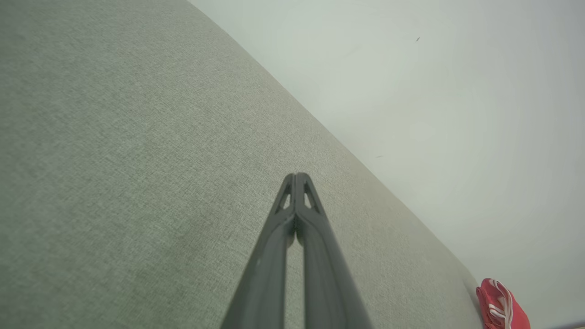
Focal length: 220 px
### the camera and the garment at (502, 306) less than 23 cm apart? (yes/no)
No.

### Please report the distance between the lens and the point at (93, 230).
Approx. 11.7 cm.

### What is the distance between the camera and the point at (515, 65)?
Approx. 45.8 cm.

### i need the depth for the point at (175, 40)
Approx. 26.0 cm.

